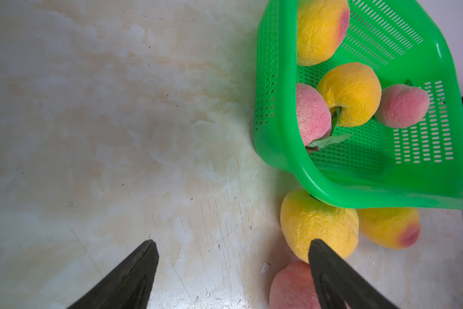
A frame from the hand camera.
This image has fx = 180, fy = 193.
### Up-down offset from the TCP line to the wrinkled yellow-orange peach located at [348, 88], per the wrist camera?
up: 5.7 cm

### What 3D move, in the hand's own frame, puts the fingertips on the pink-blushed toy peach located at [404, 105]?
right: 27.8 cm, up: 2.3 cm, forward: 21.9 cm

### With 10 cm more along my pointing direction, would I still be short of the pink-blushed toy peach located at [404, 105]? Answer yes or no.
yes

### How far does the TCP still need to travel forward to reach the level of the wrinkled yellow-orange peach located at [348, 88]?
~15.8 cm

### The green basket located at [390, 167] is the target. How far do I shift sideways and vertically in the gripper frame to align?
right: 30.3 cm, down: 8.8 cm

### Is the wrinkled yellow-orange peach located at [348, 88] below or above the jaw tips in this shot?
above

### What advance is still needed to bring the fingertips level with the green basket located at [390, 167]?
~22.1 cm

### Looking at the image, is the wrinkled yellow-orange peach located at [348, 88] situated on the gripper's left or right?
right

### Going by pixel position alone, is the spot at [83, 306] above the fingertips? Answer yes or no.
no

